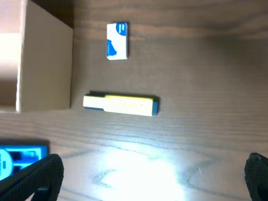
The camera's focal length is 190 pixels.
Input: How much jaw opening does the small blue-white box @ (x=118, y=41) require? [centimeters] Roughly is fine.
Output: 3
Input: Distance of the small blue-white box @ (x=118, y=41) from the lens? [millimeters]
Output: 281
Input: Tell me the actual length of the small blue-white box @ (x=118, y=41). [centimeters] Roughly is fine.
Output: 6
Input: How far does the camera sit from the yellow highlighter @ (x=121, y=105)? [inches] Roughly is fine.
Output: 11
